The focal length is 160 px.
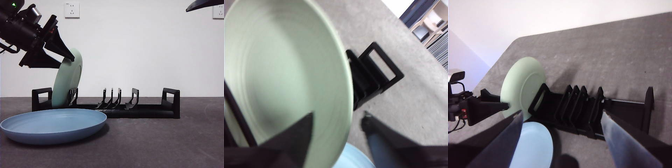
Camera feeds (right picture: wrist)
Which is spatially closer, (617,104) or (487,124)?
(617,104)

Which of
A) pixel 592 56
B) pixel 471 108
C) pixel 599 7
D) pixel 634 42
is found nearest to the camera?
pixel 471 108

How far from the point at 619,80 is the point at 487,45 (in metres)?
1.15

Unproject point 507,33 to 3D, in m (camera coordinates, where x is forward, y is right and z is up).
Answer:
(1.054, -0.366, 0.336)

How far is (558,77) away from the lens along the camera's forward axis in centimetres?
61.4

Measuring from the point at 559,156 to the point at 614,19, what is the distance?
0.59 metres

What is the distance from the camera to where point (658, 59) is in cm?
46.6

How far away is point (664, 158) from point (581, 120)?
0.37 meters

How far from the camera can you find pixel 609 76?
50.8cm

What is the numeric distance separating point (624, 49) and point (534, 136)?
1.372 feet

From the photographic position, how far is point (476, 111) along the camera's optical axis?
1.205 ft

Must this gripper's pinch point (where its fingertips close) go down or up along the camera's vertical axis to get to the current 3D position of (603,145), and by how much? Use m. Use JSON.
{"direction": "down", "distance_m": 0.124}

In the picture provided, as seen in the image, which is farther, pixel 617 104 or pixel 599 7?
pixel 599 7

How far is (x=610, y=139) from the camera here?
4.52 inches

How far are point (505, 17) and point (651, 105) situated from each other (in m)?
0.92

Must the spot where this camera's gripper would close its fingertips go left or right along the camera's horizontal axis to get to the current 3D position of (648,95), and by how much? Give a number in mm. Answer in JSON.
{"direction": "right", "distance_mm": 179}

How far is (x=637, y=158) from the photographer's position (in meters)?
0.08

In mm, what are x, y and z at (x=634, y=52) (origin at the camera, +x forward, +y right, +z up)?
(525, 237, 102)

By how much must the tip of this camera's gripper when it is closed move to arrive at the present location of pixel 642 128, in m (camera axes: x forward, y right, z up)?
(0.168, 0.151, -0.059)

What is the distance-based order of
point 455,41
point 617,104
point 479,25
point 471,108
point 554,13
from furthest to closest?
point 455,41, point 479,25, point 554,13, point 617,104, point 471,108

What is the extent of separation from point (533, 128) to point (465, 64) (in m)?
1.20

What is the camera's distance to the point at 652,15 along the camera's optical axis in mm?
602

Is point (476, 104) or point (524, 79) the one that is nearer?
point (476, 104)

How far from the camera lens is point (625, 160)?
0.311 feet

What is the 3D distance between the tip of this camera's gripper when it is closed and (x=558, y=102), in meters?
0.39

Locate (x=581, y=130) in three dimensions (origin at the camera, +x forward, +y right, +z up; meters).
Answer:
(0.408, 0.048, -0.120)

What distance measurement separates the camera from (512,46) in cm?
100.5
